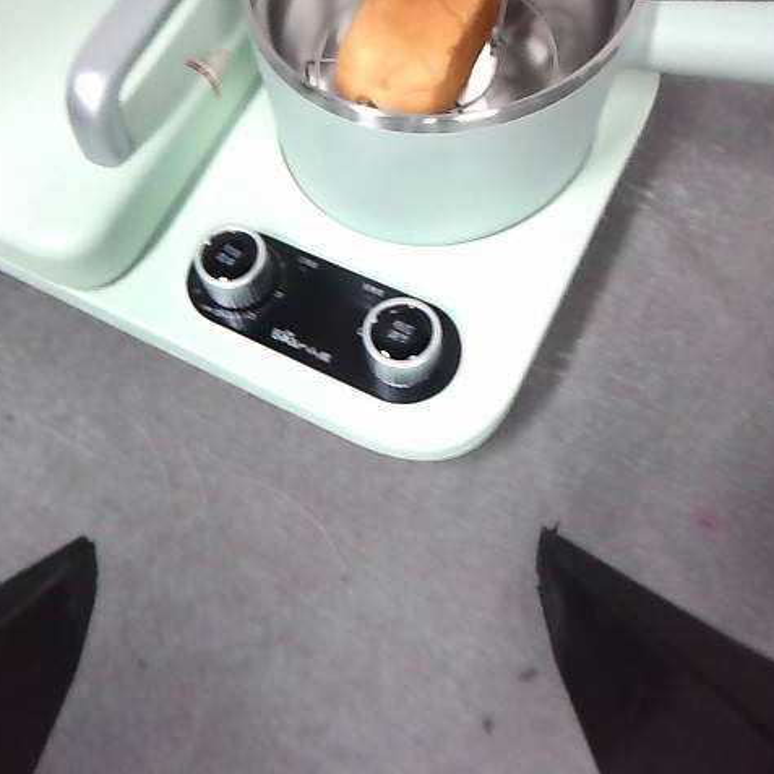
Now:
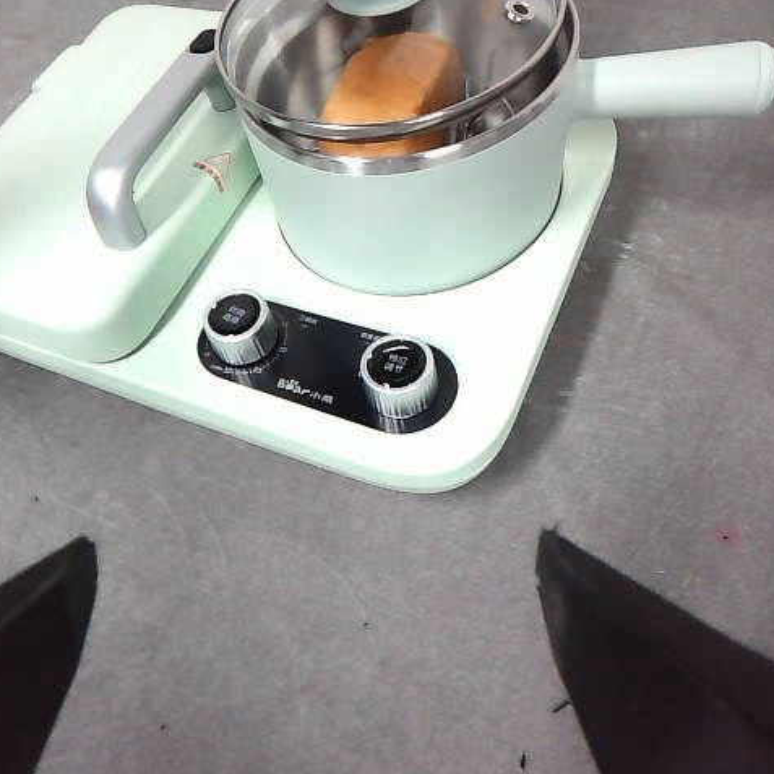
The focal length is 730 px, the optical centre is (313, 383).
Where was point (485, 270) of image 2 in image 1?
[503, 224]
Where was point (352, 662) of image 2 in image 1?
[329, 615]
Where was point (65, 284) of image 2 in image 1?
[42, 202]
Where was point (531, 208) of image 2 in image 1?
[561, 163]
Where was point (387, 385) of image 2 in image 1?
[388, 355]
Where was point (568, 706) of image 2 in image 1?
[538, 678]
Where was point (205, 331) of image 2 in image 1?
[195, 266]
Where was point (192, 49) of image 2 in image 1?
out of view
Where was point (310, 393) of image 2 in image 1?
[306, 348]
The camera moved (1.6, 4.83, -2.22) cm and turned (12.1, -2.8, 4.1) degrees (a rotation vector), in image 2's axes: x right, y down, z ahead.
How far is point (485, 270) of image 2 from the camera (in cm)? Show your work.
Same point in image 1: (503, 224)
Lens distortion: small
With the camera's turn undone = (503, 224) rotated by (-12.1, 2.8, -4.1) degrees = (530, 365)
Disparity in y = 365 − 270 = 95 px
Pixels from centre = 365 − 383 = -18 px
Depth = (focal length × move down − pixels from centre × move ahead) ÷ disparity = (730 × 4.83 − (-18) × (-2.22)) ÷ 95 = (3525.9 − 39.96) ÷ 95 = 3485.94 ÷ 95 = 36.7 cm
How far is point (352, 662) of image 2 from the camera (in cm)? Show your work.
Same point in image 1: (329, 615)
Lens distortion: small
With the camera's turn undone = (329, 615) rotated by (-12.1, 2.8, -4.1) degrees = (392, 797)
Disparity in y = 797 − 662 = 135 px
Pixels from centre = 797 − 383 = 414 px
Depth = (focal length × move down − pixels from centre × move ahead) ÷ disparity = (730 × 4.83 − 414 × (-2.22)) ÷ 135 = (3525.9 − (-919.08)) ÷ 135 = 4444.98 ÷ 135 = 32.9 cm
